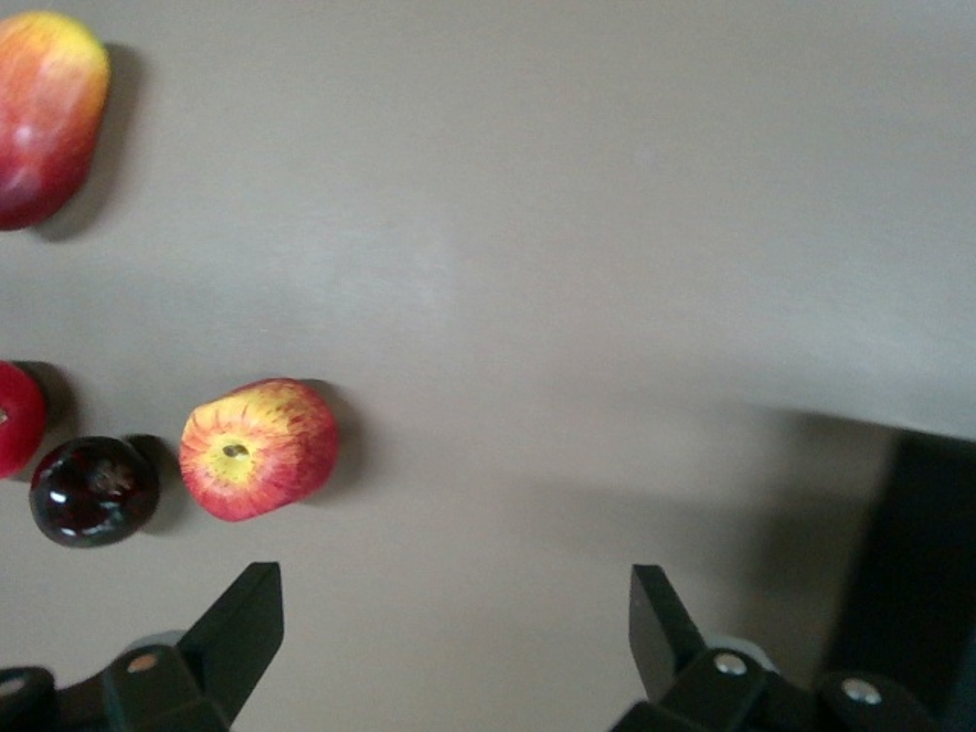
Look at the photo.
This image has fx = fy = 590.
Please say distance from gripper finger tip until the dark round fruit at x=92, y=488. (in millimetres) About 244 mm straight-line.
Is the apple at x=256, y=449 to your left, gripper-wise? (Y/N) Y.
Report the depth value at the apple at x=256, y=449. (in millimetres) I'd estimate 278 mm.
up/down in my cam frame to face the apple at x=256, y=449 Move the hand up.
